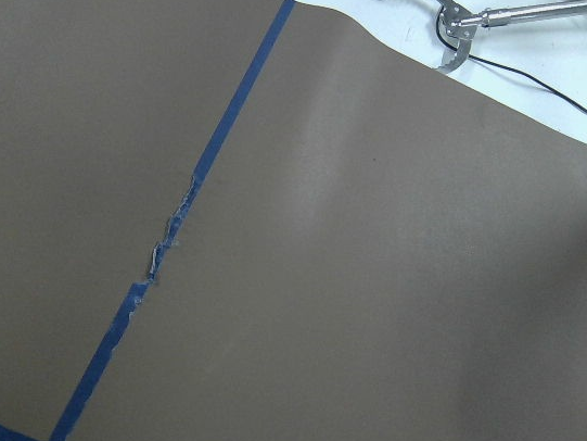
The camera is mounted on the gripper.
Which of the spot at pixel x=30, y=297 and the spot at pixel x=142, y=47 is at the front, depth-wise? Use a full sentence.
In the depth comparison of the spot at pixel x=30, y=297 and the spot at pixel x=142, y=47, the closer one is the spot at pixel x=30, y=297.
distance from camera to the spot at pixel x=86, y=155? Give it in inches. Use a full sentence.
The estimated depth of the spot at pixel x=86, y=155 from the camera is 14 in.
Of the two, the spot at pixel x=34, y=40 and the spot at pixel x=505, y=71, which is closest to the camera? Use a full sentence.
Of the spot at pixel x=34, y=40 and the spot at pixel x=505, y=71, the shallower in depth is the spot at pixel x=34, y=40.
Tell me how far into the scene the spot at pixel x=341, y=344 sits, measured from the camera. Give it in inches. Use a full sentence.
From the viewpoint of this photo, the spot at pixel x=341, y=344 is 14 in away.
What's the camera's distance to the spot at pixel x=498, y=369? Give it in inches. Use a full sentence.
The estimated depth of the spot at pixel x=498, y=369 from the camera is 15 in.
